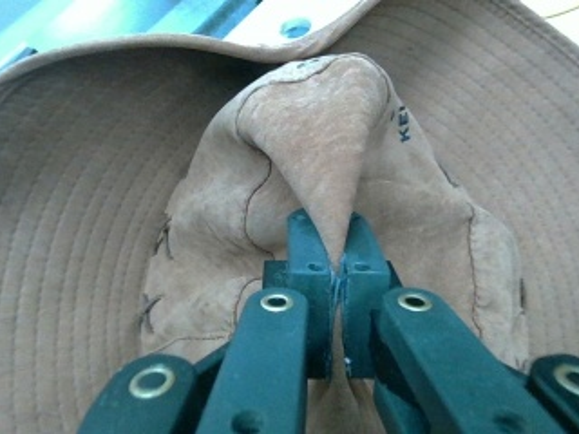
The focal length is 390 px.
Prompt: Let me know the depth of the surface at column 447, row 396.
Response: Around 2.1 inches.

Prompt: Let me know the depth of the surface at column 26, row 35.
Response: Around 47.6 inches.

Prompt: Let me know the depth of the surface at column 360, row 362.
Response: Around 3.3 inches.

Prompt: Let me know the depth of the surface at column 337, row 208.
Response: Around 3.8 inches.

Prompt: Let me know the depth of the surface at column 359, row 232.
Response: Around 4.0 inches.

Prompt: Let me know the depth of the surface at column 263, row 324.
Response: Around 2.7 inches.

